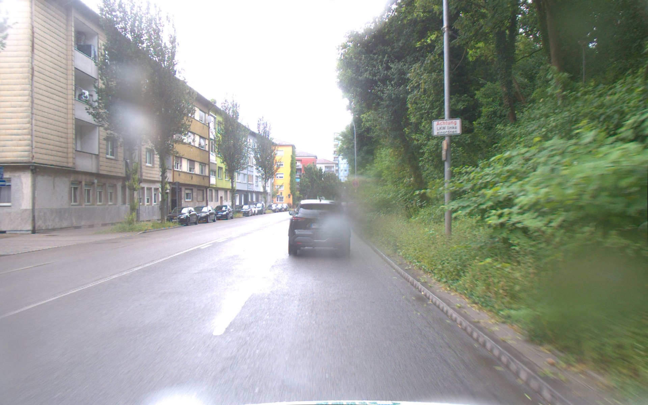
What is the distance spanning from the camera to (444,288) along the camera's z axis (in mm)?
9133

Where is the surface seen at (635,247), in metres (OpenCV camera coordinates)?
(2.74, 0.42, 4.88)

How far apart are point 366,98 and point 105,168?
20.3m

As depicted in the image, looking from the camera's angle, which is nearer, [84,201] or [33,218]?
[33,218]

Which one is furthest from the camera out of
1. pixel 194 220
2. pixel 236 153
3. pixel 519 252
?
pixel 236 153

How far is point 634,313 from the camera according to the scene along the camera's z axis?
14.5 ft

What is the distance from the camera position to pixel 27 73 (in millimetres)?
28294

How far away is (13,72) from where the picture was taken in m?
28.3

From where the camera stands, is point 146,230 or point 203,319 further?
point 146,230

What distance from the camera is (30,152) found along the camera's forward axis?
2826 cm

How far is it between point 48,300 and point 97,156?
29087 millimetres

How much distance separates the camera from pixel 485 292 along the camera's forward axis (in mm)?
7693

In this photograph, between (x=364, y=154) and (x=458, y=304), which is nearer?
(x=458, y=304)

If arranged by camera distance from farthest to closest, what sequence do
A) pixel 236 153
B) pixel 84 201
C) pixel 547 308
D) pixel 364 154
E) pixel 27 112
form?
pixel 236 153, pixel 364 154, pixel 84 201, pixel 27 112, pixel 547 308

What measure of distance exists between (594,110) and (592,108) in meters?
0.29

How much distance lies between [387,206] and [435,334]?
19.0m

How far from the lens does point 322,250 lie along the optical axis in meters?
14.9

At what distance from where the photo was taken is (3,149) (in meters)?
28.2

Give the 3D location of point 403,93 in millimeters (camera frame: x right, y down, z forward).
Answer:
(3186, -4336, 23471)

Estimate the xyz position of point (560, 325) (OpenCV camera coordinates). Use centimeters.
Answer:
(216, 112, 508)

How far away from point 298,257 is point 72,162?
2229 centimetres

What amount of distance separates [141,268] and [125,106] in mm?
21916

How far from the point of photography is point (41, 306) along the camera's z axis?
335 inches
